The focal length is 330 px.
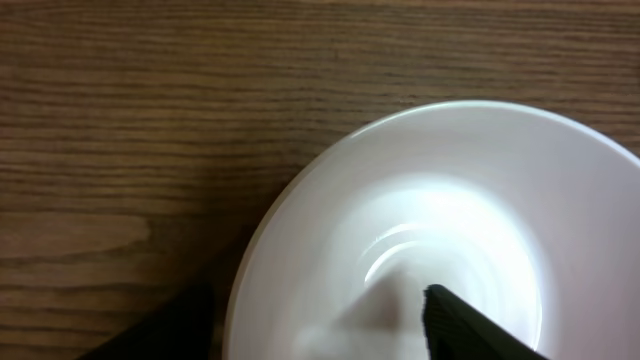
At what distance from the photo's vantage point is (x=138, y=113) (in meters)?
0.129

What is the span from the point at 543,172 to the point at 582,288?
4.0 cm

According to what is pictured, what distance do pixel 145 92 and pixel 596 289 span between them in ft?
0.559

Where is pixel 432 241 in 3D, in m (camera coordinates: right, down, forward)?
(0.040, 0.022, 0.115)

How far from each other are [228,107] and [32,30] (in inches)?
3.49

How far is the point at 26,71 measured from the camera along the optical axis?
131mm

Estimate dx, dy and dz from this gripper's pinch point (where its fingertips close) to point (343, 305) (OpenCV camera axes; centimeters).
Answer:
(0.9, 1.0, 1.8)

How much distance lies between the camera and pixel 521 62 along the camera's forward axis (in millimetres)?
133

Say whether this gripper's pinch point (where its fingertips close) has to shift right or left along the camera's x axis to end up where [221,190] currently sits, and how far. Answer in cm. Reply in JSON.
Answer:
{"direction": "left", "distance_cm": 3.8}

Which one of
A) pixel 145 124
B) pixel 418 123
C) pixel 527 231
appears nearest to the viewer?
pixel 418 123

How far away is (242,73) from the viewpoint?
131 millimetres

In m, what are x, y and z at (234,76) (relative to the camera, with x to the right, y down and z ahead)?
(-0.035, -0.042, 0.131)

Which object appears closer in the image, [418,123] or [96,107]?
[418,123]

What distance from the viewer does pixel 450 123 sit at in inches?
3.34

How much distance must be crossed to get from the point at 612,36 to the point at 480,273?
115mm

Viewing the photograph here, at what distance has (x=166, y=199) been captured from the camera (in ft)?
0.412

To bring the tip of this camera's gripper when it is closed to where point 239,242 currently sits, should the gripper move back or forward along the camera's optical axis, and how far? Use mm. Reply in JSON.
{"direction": "forward", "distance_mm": 29}

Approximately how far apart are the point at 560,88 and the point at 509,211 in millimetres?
65

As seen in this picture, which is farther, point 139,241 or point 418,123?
point 139,241

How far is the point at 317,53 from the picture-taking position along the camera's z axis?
133mm

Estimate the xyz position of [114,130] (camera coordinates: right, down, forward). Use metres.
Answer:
(-0.082, -0.020, 0.129)

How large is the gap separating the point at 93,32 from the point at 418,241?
6.08 inches

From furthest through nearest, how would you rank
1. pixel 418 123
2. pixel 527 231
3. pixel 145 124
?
pixel 145 124, pixel 527 231, pixel 418 123

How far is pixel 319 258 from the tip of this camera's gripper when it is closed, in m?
0.015

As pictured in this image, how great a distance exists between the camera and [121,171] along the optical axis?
127mm

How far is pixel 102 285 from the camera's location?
122mm
